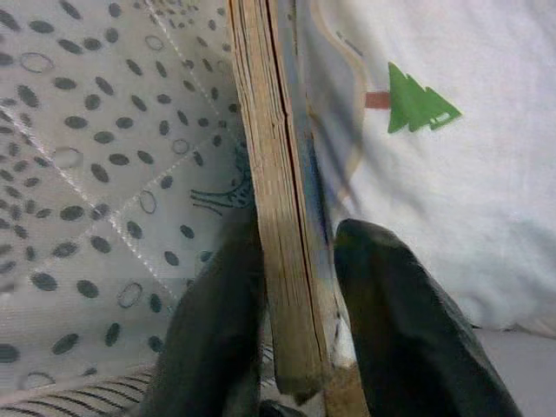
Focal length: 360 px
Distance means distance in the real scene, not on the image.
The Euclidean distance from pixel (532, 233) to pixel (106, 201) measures 23 cm.
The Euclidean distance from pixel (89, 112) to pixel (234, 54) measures 8 cm.
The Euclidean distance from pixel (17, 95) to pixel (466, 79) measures 23 cm.
